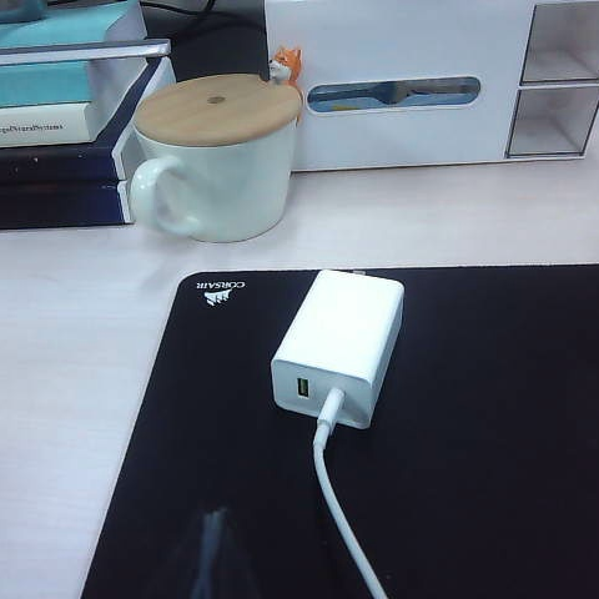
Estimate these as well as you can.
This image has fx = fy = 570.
**The white charger @ (340, 346) is on the left or the right of the end effector?**
Right.

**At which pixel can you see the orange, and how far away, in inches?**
Not in the image.

